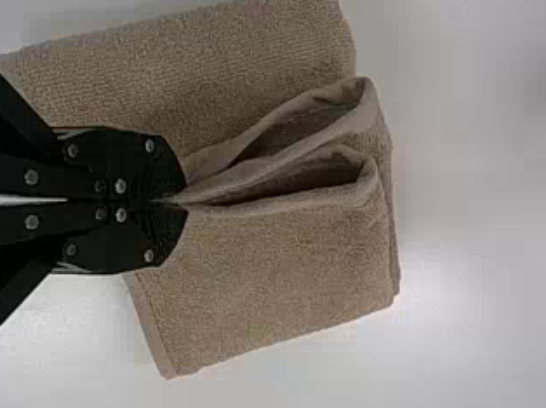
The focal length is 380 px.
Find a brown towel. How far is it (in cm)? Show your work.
Location: (280, 268)
Edge pixels: (166, 17), (274, 343)
Size in pixels = sqrt((274 - 166)^2 + (343 - 17)^2) = 343 px
Actual size: about 22.5 cm
Depth = focal length * actual size / size in pixels = 380 * 22.5 / 343 = 24.9 cm
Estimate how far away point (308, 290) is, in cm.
26.6
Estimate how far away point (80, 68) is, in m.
0.198
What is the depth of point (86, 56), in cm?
19.9
